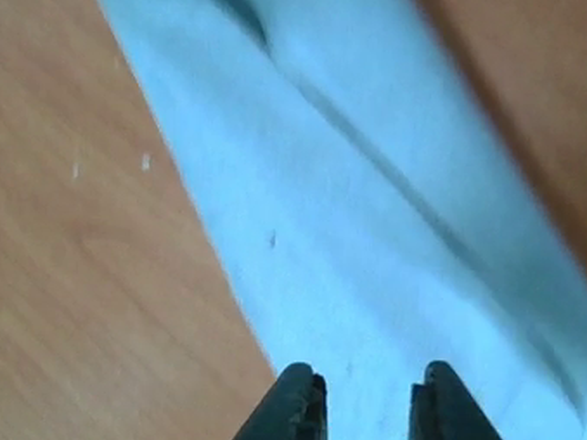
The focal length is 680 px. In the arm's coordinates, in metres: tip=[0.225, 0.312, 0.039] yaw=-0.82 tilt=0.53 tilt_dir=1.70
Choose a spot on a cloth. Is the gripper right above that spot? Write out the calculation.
Cloth: pixel (385, 241)
Where the gripper would land: (440, 311)
Offset right in the picture ≈ -0.010 m
Offset up in the picture ≈ 0.011 m
Picture right, in the arm's axes = (cos(yaw), sin(yaw)) = (cos(-0.82), sin(-0.82)) = (0.682, -0.731)
Picture up, in the arm's axes = (-sin(yaw), cos(yaw)) = (0.731, 0.682)
Move = offset right × picture right + offset up × picture up = -0.010 × (0.682, -0.731) + 0.011 × (0.731, 0.682) = (0.001, 0.015) m
New position = tip + move = (0.225, 0.312) + (0.001, 0.015) = (0.226, 0.327) m
Length of the move = √(0.001² + 0.015²) = 0.015 m
Lined up (within 0.02 m)? 0.015 < 0.02, so yes
